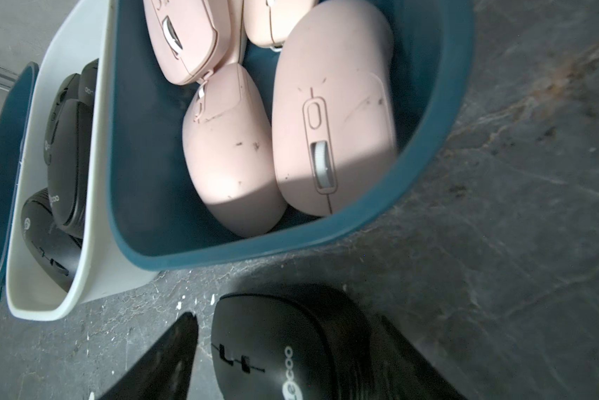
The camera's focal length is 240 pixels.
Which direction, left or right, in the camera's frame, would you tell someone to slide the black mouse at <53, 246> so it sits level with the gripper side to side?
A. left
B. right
B.

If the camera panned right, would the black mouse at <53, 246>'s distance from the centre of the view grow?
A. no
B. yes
B.

